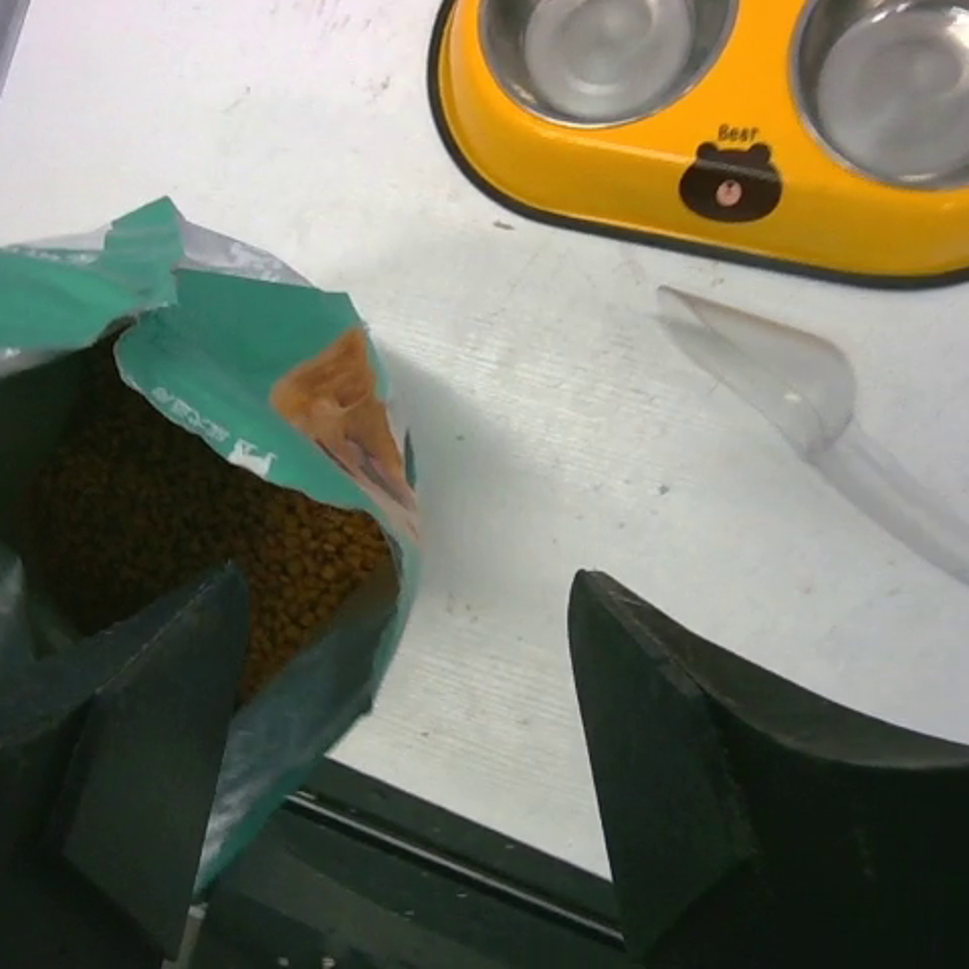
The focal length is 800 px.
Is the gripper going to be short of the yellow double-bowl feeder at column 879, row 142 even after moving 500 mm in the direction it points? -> no
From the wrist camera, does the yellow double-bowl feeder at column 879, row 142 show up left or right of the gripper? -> right
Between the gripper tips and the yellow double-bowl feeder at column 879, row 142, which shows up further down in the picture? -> the gripper tips
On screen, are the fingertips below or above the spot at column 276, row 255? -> below
